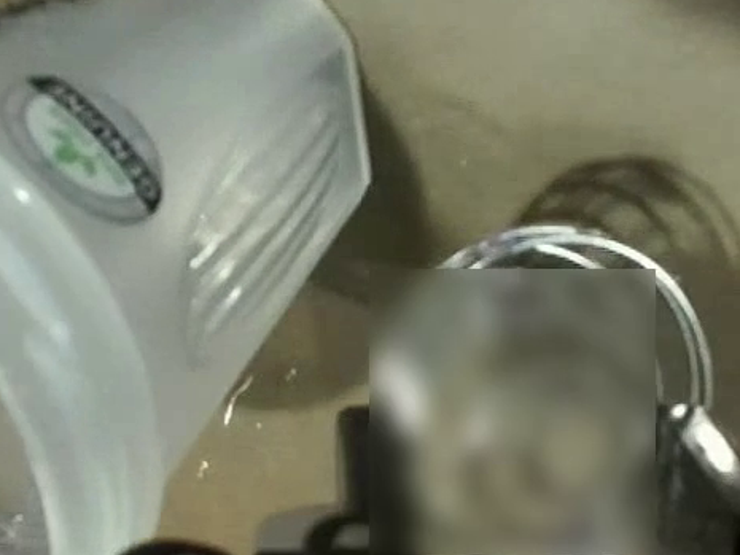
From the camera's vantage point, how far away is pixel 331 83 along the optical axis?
229 millimetres

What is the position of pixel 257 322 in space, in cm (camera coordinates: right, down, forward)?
(-1.9, 0.8, 19.5)

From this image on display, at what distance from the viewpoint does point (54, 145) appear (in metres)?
0.15

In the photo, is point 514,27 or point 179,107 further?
point 514,27

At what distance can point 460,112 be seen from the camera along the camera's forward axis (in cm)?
24.0

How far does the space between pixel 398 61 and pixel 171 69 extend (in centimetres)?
7.0

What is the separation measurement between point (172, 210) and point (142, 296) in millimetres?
17

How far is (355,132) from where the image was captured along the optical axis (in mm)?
241

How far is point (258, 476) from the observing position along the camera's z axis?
305mm

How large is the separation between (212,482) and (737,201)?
0.16 m

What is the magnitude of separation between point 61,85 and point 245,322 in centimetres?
4.9

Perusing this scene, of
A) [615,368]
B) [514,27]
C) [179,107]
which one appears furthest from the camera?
[514,27]

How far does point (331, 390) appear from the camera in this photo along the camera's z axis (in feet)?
0.93

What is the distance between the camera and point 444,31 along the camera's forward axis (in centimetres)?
23.4

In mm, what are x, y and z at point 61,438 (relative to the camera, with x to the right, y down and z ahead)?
(-36, 19, 132)

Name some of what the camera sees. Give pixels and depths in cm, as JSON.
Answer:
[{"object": "ball", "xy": [683, 334], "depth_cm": 24.3}]

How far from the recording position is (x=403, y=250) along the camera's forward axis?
0.26 m
